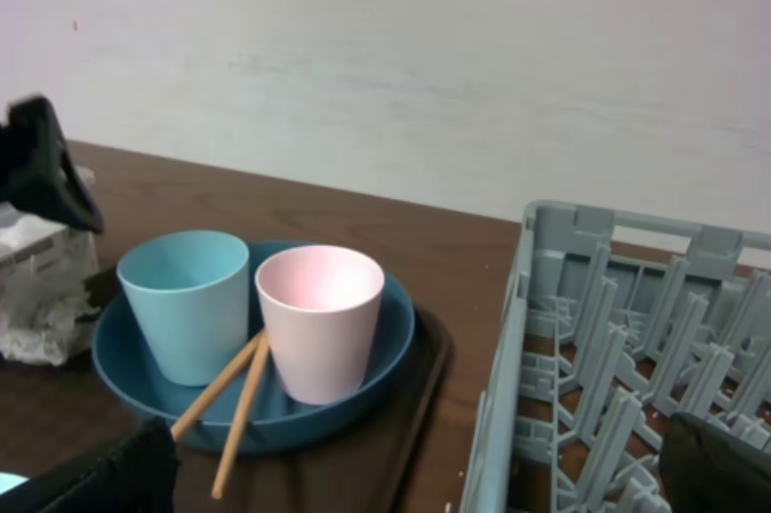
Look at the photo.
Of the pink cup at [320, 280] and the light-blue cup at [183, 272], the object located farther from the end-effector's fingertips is the light-blue cup.
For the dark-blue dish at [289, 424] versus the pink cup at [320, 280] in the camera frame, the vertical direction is down.
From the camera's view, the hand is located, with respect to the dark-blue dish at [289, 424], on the right.
